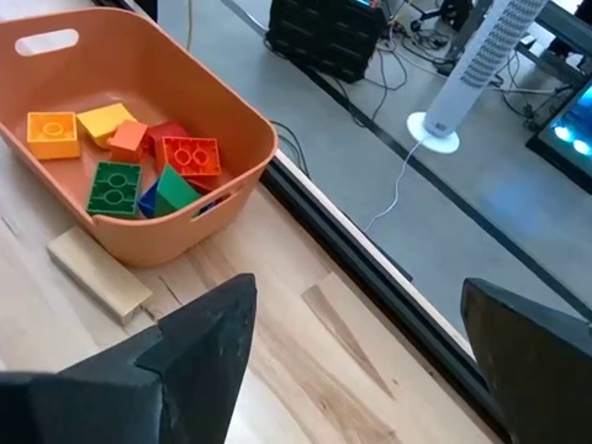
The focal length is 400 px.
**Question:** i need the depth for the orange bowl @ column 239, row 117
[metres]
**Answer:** ~0.327 m

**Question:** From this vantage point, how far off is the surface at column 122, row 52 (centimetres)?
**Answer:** ~36.6 cm

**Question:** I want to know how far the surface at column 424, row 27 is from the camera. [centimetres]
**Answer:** ~278.4 cm

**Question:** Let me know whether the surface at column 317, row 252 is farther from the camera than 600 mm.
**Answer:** no

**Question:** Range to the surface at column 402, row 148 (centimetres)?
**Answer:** ~189.7 cm

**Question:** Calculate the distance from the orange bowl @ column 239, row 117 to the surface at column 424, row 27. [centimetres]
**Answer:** ~293.8 cm

